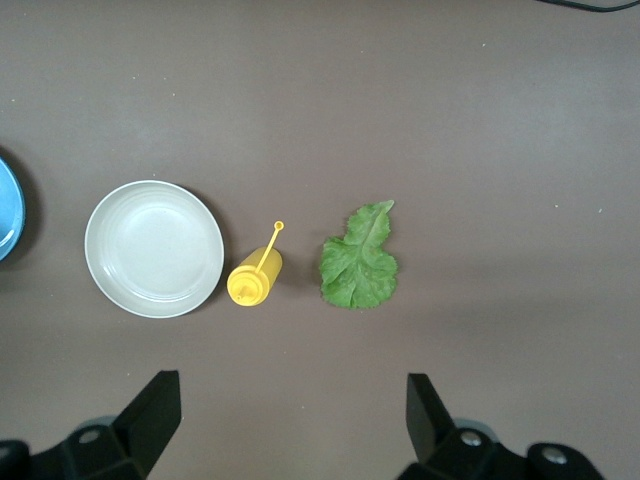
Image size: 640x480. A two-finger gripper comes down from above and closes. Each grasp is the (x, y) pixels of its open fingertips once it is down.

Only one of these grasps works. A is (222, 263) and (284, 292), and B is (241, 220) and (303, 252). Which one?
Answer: A

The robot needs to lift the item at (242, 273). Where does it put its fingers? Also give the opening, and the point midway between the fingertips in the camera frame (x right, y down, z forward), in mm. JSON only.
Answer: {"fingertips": [[230, 260], [277, 296]], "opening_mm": 68, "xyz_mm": [-79, 43, 447]}

